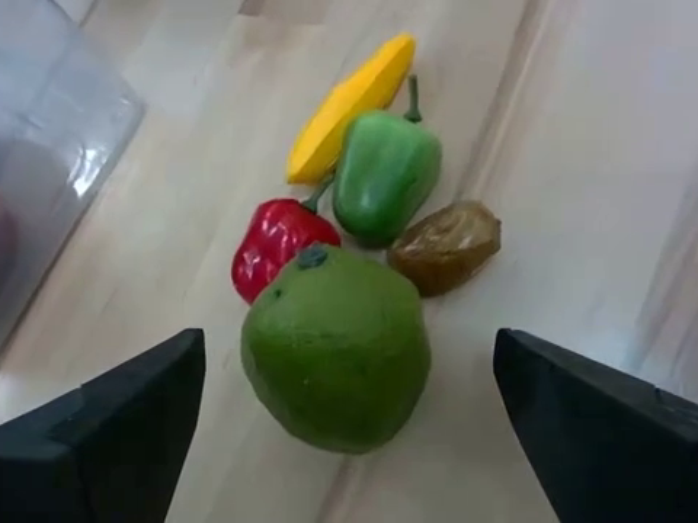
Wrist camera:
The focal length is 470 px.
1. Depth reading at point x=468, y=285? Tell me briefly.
Approximately 141 mm.
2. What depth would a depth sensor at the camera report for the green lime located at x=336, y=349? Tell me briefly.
About 98 mm.
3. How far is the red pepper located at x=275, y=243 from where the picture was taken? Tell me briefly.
I'd estimate 136 mm.
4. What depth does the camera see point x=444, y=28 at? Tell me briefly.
Maybe 170 mm.
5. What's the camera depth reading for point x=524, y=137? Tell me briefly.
Maybe 151 mm.
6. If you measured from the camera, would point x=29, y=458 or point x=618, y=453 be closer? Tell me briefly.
The nearer one is point x=29, y=458.
